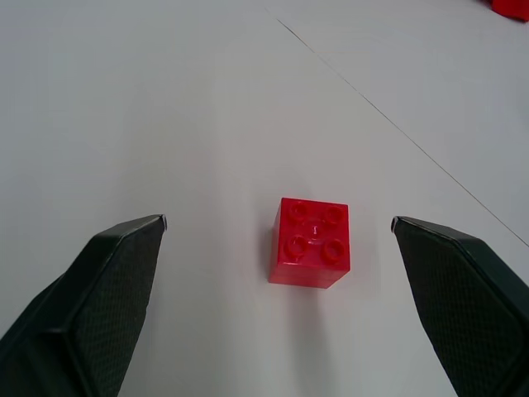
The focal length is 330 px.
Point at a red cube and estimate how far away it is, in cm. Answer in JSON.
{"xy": [311, 252], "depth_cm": 13.1}
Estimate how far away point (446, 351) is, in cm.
7.3
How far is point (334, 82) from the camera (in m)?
0.239
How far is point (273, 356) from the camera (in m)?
0.140
